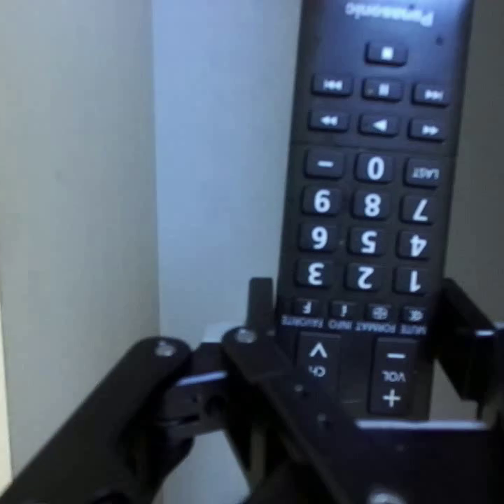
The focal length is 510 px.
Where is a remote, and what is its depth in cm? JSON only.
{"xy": [381, 65], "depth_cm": 15.0}
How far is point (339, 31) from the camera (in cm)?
14.9
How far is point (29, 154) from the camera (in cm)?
18.3
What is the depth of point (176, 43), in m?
0.32
